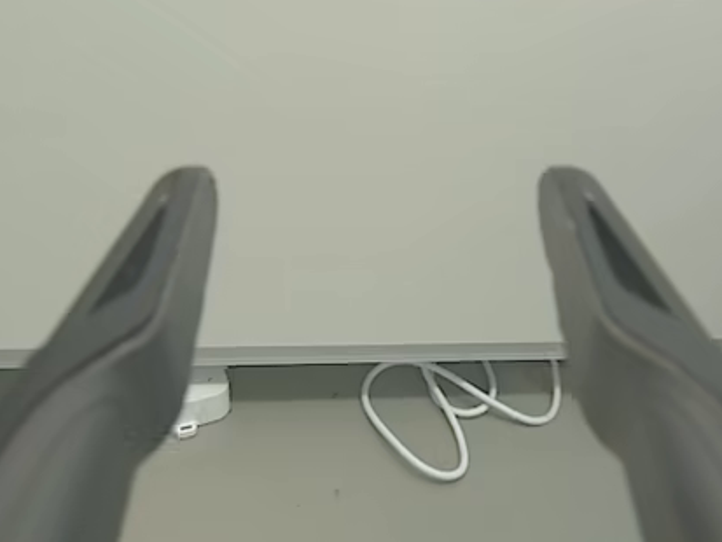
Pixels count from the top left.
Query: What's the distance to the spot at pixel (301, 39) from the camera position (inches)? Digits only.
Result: 25.1
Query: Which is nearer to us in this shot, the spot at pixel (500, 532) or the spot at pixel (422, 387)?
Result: spot at pixel (500, 532)
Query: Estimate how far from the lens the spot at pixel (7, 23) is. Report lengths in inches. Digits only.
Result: 24.4
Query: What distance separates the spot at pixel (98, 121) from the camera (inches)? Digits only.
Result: 26.3
